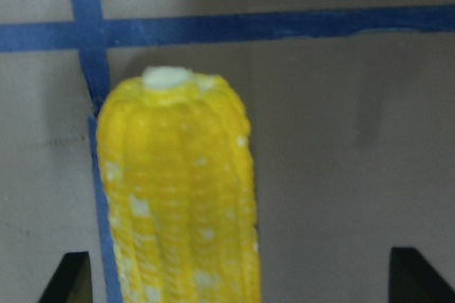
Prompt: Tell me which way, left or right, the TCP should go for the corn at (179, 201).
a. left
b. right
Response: a.

